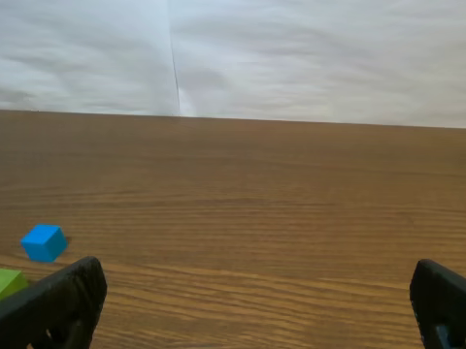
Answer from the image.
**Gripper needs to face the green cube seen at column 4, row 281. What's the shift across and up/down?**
left: 22.0 cm, down: 13.4 cm

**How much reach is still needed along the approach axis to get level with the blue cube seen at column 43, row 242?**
about 17.0 cm

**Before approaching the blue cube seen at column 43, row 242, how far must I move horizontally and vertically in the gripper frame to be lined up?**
left: 21.7 cm, down: 13.3 cm

